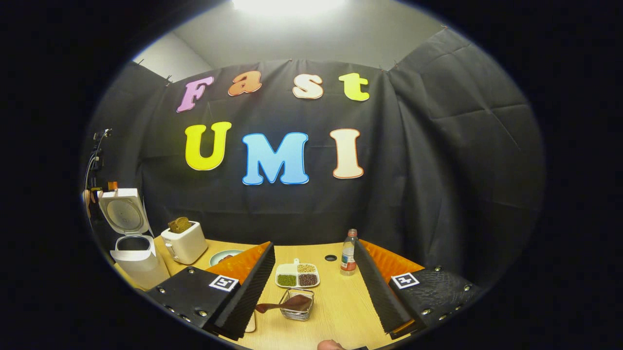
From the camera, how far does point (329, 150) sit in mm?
799

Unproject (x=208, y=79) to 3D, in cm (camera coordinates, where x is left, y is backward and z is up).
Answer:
(74.4, -70.9, 79.4)

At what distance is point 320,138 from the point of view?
801mm

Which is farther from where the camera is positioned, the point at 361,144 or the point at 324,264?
the point at 361,144

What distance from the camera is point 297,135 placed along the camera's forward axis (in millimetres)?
788

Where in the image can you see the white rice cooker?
(129, 243)

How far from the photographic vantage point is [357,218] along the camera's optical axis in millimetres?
794

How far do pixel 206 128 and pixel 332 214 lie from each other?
0.921 m

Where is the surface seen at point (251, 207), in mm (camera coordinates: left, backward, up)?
(320, -764, -177)

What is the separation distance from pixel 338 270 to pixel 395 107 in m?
1.057

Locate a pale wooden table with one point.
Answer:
[336, 306]

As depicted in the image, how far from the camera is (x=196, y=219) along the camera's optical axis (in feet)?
2.403

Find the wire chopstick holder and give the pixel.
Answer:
(297, 316)

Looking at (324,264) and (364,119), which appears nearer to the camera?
(324,264)

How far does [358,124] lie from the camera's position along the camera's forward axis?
0.825 meters

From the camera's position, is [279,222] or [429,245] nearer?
[429,245]

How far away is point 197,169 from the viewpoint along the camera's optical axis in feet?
2.366

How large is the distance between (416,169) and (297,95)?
0.816m

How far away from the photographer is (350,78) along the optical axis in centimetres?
87.4

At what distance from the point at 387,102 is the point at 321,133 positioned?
51.8 centimetres
